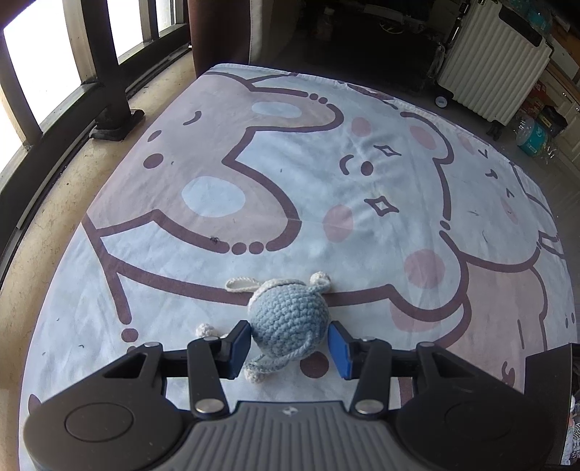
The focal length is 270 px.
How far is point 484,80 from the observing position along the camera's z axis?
2.019ft

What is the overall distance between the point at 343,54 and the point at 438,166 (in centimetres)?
66.3

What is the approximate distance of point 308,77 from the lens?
36.3 centimetres

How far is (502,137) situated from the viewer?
2.680 feet

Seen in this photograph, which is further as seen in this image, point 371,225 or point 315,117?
point 315,117

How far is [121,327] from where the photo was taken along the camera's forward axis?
0.186m

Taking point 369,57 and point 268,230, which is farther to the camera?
point 369,57

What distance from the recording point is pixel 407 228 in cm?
25.7

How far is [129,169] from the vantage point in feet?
0.848

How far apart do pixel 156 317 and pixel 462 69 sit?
1.125 m

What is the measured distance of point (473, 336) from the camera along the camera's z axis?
0.216m

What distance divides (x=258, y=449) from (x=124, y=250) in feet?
0.747

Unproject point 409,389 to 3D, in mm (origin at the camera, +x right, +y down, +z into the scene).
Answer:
(97, 101, 188)

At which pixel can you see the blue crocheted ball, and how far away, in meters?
(288, 318), 0.141 meters

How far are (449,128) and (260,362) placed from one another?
468 millimetres

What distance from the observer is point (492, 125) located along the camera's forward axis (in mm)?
753

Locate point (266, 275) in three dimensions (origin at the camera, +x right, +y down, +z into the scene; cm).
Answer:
(-1.8, 0.9, 21.7)

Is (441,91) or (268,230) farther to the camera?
(441,91)
